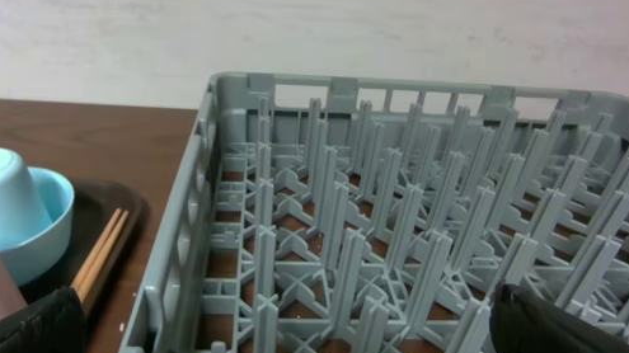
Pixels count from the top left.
What's the horizontal offset of the bowl @ x=29, y=258 from the tool tip in this view? Measure in centimetres. Positive means right.
-17.4

What's the approach-axis offset to the bowl @ x=29, y=258 from the fingertips? Measure in centimetres.
16.1

